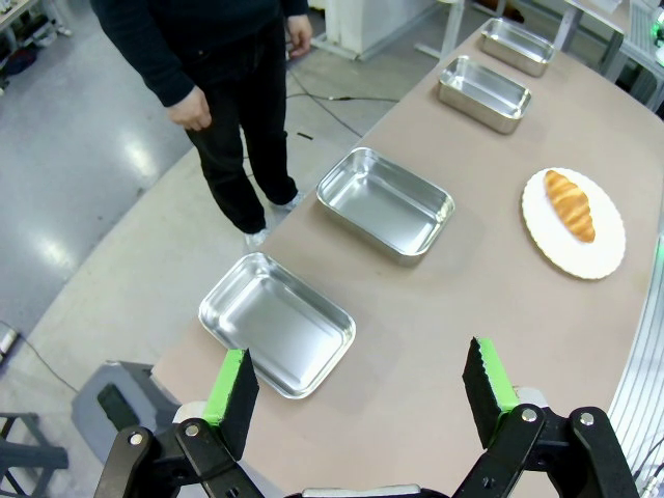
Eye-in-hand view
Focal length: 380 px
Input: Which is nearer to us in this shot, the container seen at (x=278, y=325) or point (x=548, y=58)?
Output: The container seen at (x=278, y=325)
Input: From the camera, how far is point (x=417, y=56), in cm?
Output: 213.6 cm
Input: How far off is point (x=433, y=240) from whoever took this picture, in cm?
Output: 51.9 cm
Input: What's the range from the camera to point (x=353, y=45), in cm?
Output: 208.6 cm
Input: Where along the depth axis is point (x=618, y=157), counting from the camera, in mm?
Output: 645 mm
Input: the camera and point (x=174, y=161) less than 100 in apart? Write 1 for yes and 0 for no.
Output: 1
